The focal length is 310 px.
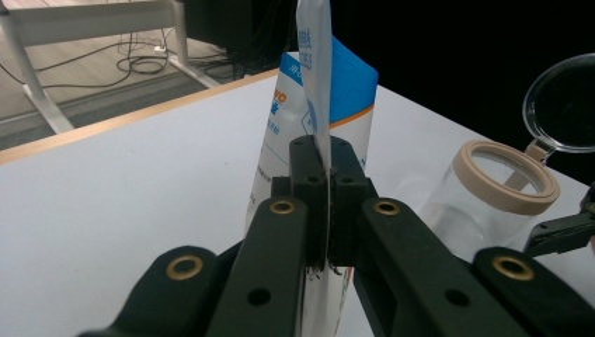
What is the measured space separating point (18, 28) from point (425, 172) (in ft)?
5.317

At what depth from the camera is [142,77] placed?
1751 mm

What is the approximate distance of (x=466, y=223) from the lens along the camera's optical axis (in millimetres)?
267

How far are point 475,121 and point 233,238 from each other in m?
1.026

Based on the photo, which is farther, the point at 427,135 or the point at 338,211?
the point at 427,135

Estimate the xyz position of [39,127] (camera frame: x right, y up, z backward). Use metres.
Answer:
(-1.114, 0.180, -1.306)

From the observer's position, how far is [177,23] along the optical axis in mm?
1712

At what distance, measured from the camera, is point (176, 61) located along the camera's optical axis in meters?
1.924

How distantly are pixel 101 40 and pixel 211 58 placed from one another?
2.416 feet

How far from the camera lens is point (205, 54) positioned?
2103mm

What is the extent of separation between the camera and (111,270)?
0.234 m

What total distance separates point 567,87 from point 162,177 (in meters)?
0.388

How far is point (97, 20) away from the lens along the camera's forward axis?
1410mm

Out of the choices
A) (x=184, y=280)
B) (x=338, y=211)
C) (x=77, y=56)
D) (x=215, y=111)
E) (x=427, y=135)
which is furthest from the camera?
(x=77, y=56)

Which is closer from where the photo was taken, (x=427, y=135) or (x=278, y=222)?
(x=278, y=222)

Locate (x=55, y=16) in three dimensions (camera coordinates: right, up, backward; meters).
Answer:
(-1.023, 0.645, -1.279)

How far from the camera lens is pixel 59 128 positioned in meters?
1.274

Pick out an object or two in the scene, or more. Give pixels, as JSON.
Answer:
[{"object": "thin pouch", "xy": [319, 106]}]
